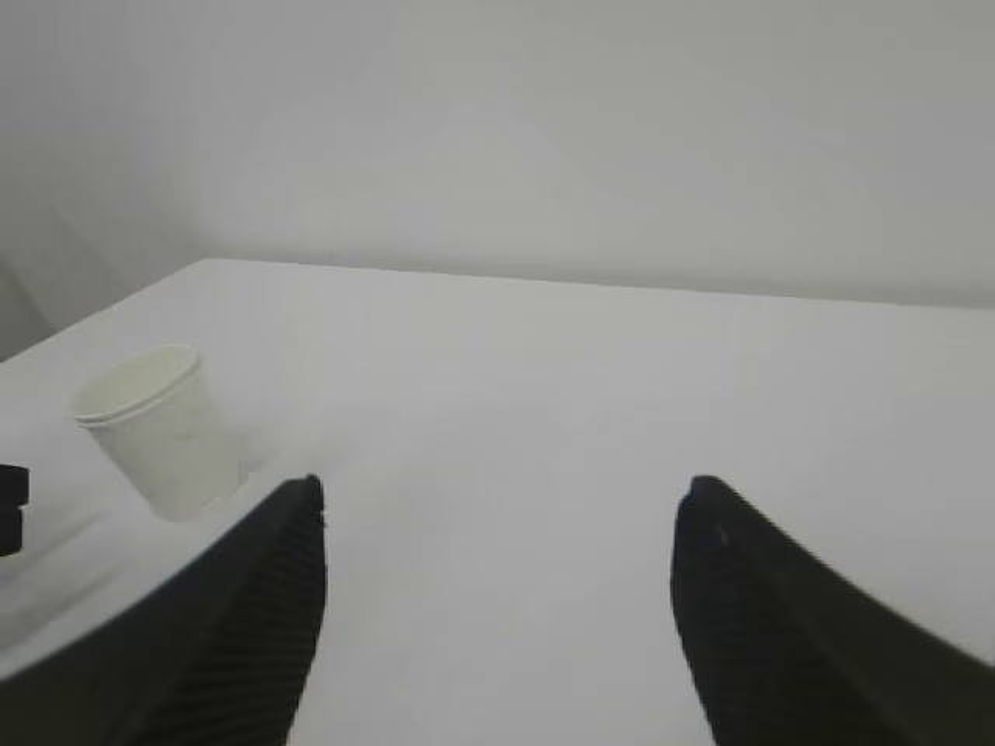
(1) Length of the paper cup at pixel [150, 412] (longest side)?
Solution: About 3.8 inches.
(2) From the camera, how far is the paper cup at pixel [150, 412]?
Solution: About 15.9 inches.
